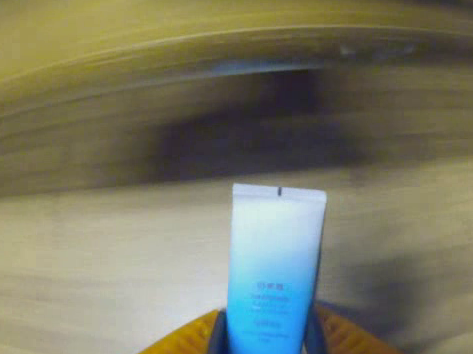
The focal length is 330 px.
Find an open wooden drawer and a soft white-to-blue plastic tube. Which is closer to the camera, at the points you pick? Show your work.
Open wooden drawer: pixel (471, 260), depth ≈ 15.2 cm
Soft white-to-blue plastic tube: pixel (271, 289), depth ≈ 12.3 cm
Depths: 12.3 < 15.2
Closer: soft white-to-blue plastic tube
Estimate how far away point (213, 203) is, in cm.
17.1
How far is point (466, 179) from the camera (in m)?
0.17
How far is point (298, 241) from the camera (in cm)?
12.2
